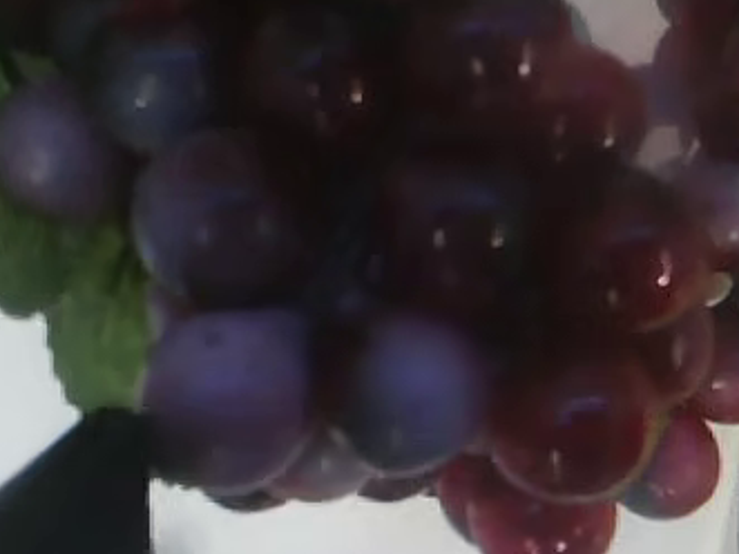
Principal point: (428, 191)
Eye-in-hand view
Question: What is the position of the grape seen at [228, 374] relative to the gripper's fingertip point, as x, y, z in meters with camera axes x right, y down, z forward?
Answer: -0.022, -0.014, -0.012

